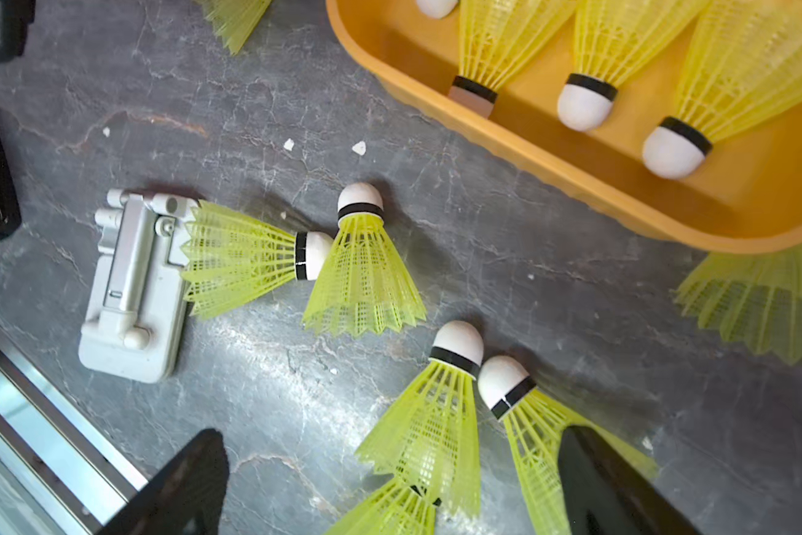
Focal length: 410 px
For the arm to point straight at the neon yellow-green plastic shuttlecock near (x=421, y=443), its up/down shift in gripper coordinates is 100 mm down.
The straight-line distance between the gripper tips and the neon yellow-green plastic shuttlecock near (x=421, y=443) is 128 mm.
